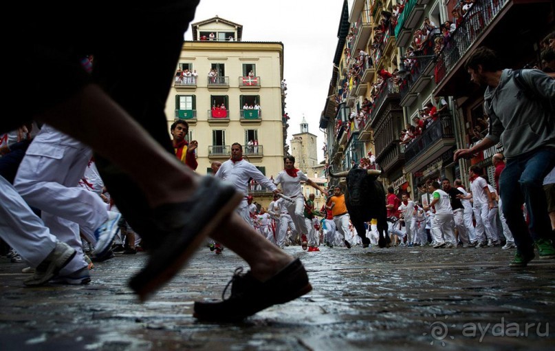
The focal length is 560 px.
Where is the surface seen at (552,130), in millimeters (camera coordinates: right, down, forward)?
(2263, -371, 4594)

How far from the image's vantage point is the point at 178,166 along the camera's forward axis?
1.57 metres

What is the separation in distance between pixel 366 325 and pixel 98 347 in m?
0.76

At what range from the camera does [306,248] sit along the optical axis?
45.1ft

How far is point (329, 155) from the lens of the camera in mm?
77688

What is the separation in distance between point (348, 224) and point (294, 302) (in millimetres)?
15578

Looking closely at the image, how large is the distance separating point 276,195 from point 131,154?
1050 cm

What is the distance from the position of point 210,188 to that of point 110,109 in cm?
34

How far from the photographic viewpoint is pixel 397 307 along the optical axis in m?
2.07

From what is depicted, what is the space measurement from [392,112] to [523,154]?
28.5m

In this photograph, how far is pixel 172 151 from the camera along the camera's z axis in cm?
208

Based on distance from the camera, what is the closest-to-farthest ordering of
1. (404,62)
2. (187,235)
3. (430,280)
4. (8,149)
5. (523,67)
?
(187,235), (430,280), (8,149), (523,67), (404,62)

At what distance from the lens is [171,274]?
57.5 inches

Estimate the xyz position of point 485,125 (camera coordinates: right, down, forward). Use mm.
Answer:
(6956, -1664, 18641)

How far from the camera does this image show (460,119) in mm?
22188

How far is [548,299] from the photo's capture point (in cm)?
228

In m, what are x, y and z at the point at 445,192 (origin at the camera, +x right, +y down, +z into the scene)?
(4.58, 0.46, 15.25)

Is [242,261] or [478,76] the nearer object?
[478,76]

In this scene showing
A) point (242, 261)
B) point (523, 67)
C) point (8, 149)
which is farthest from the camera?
point (523, 67)

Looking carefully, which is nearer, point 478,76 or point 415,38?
point 478,76

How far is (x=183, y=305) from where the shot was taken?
231cm

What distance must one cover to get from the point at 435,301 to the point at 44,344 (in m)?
1.49
